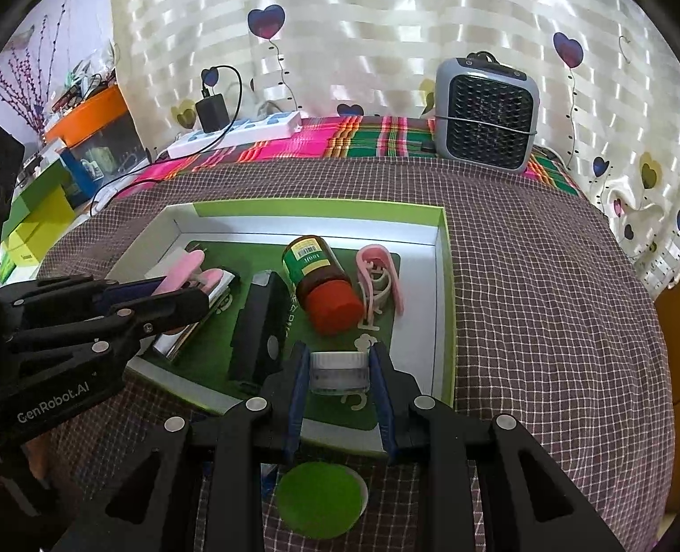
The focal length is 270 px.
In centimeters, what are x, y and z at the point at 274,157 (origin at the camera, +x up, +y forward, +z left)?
(15.5, 32.7, 8.5)

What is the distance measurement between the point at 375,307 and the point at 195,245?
0.171 metres

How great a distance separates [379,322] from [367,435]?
0.065 metres

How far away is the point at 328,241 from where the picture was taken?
0.660ft

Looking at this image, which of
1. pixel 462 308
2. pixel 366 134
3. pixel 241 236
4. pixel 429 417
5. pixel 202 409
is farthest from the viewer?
pixel 366 134

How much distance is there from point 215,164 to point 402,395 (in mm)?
392

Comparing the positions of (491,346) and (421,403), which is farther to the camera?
(491,346)

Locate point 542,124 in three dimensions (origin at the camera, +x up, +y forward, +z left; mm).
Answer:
(267, 320, -353)

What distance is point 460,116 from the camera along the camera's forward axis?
0.230 metres

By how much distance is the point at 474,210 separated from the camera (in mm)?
225

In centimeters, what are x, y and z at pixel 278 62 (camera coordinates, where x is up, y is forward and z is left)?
(36.6, 35.3, 10.3)

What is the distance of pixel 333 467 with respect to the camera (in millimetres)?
84

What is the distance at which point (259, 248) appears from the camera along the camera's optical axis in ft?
0.678

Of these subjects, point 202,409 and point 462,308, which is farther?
point 462,308

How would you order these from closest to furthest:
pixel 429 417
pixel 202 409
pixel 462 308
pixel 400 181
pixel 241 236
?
pixel 429 417 → pixel 202 409 → pixel 462 308 → pixel 241 236 → pixel 400 181

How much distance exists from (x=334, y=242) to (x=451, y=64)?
0.226m

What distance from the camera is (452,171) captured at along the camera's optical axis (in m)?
0.264

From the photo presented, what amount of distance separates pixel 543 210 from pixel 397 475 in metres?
0.280

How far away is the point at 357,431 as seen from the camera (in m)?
0.115

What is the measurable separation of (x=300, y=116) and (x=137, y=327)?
0.433 meters

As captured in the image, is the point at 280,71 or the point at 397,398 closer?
the point at 397,398

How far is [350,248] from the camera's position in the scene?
19.5cm

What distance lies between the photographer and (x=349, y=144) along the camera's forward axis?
1.101 ft
